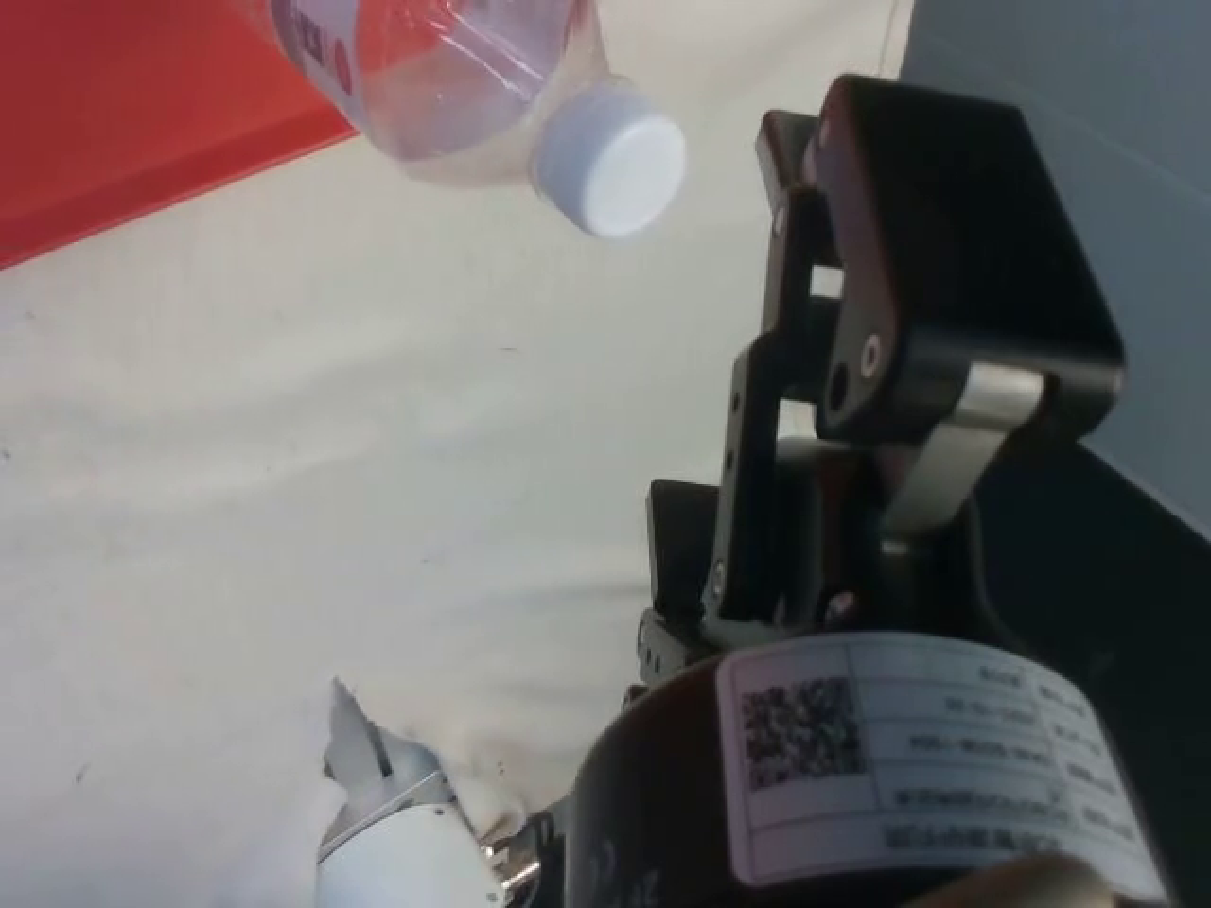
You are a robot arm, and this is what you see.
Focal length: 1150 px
<question>check: width of the white cap < 0.7 inches? Answer yes or no.</question>
<answer>No.</answer>
<question>Which of the label at (309, 33) or the white cap is the shorter distance from the camera?</question>
<answer>The white cap.</answer>
<question>What's the range from the camera to the bottle (inches)?</question>
<answer>Approx. 10.4 inches.</answer>
